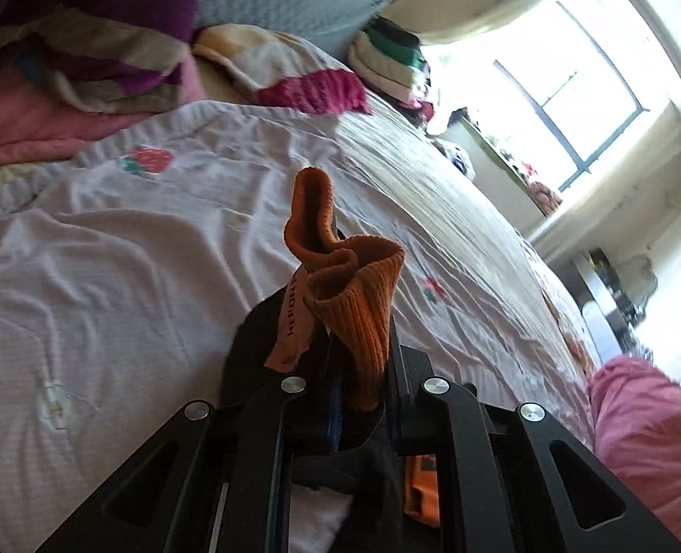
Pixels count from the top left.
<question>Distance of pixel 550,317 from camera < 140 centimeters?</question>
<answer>Yes</answer>
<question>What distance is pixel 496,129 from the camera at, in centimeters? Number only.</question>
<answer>256.4</answer>
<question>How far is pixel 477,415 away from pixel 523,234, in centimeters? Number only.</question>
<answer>317.7</answer>
